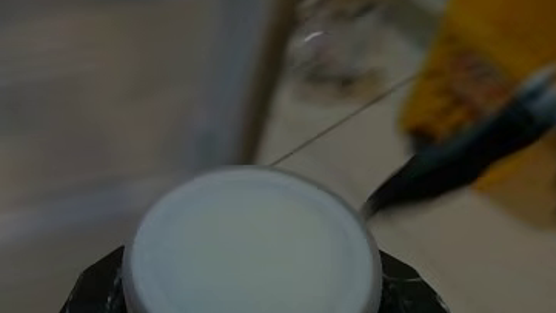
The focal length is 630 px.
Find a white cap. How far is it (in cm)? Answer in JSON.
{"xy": [253, 275], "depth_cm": 8.3}
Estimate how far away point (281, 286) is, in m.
0.082
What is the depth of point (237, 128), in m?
0.483
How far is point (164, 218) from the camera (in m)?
0.091
